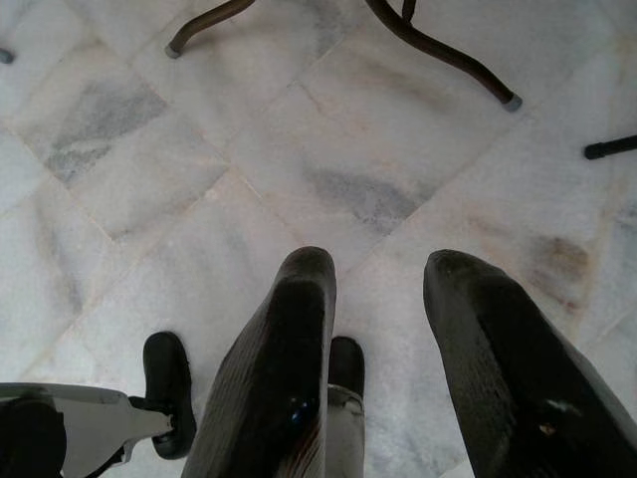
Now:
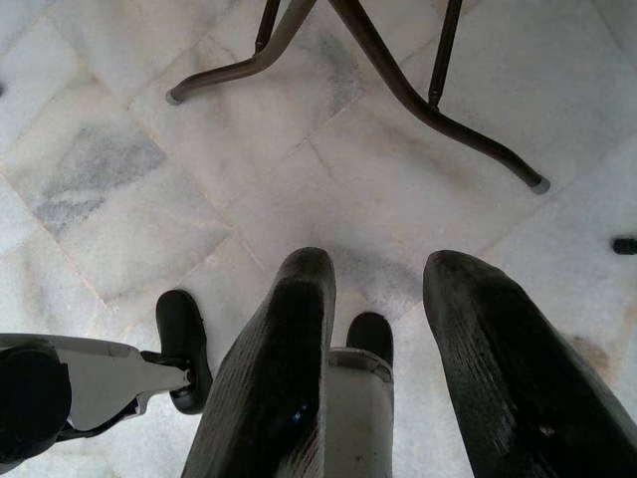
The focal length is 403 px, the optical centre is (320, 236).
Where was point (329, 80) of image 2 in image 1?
[315, 26]
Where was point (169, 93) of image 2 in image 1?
[168, 46]
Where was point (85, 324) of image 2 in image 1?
[94, 261]
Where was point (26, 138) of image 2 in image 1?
[36, 98]
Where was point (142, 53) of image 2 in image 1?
[142, 15]
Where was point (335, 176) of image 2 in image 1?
[324, 110]
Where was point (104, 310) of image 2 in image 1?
[112, 246]
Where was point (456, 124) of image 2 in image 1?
[429, 39]
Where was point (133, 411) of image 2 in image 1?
moved
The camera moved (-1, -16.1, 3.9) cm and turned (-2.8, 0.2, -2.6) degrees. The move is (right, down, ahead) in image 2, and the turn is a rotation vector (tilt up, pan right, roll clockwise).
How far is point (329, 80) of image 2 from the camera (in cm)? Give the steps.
Same point in image 1: (315, 26)
Lens distortion: small
With the camera's turn undone = (315, 26) rotated by (2.8, -0.2, 2.6) degrees = (324, 0)
Disparity in y = 0 - 80 = -80 px
Pixels from centre = 0 - 236 = -236 px
Depth = (focal length * move down - pixels from centre * move ahead) / disparity = (403 * (-16.1) - (-236) * 3.9) / (-80) = (-6488.3 - (-920.4)) / (-80) = -5567.9 / (-80) = 69.6 cm
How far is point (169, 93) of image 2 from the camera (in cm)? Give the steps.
Same point in image 1: (168, 46)
Lens distortion: small
With the camera's turn undone = (168, 46) rotated by (2.8, -0.2, 2.6) degrees = (172, 14)
Disparity in y = 14 - 93 = -79 px
Pixels from centre = 14 - 236 = -222 px
Depth = (focal length * move down - pixels from centre * move ahead) / disparity = (403 * (-16.1) - (-222) * 3.9) / (-79) = (-6488.3 - (-865.8)) / (-79) = -5622.5 / (-79) = 71.2 cm
